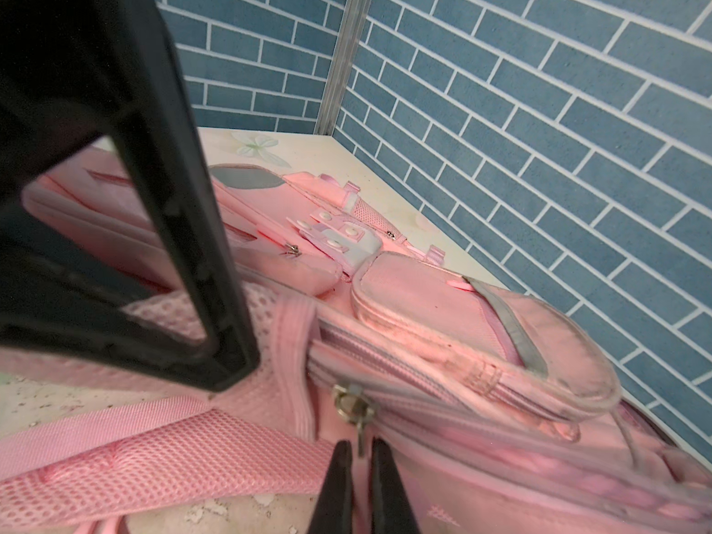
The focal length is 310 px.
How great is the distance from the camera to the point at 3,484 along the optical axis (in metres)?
0.144

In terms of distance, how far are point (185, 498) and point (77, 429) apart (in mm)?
68

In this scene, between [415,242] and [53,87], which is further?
[415,242]

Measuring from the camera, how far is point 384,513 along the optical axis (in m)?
0.063

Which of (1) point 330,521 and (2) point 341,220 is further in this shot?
(2) point 341,220

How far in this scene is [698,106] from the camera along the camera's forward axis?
1.172ft

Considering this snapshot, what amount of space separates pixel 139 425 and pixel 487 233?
544mm

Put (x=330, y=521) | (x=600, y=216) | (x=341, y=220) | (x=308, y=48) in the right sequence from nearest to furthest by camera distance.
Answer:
(x=330, y=521) < (x=341, y=220) < (x=600, y=216) < (x=308, y=48)

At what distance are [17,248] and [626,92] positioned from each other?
0.568 metres

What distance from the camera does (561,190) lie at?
1.522ft

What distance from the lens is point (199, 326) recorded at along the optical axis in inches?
2.94

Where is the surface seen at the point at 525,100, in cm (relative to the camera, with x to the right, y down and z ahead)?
(25.8, -23.6, 47.4)

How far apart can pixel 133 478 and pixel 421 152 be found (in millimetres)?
606

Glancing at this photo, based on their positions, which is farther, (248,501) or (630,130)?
(630,130)

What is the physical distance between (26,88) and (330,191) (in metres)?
0.366

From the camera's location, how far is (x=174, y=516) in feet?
0.551

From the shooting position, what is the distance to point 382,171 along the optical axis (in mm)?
689

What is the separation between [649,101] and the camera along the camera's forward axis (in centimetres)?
38.3

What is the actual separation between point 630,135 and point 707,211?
12.1 cm

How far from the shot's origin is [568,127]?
0.444 m

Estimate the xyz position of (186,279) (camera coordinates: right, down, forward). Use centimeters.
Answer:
(-3.4, 0.3, 6.2)

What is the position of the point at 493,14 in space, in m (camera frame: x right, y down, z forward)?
(0.210, -0.361, 0.482)

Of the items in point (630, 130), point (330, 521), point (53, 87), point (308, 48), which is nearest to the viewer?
point (53, 87)
